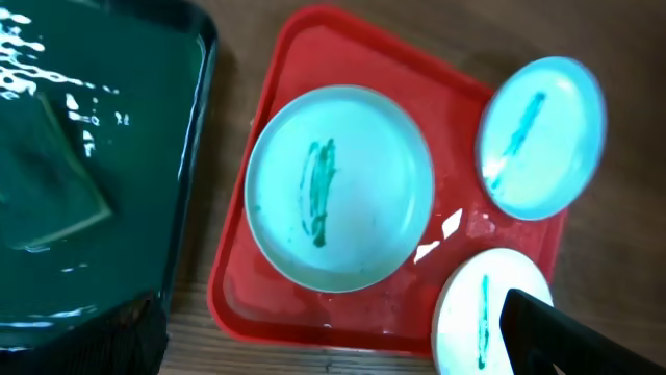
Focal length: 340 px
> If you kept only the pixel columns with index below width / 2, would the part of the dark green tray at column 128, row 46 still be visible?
yes
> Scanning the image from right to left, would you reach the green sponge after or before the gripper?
after
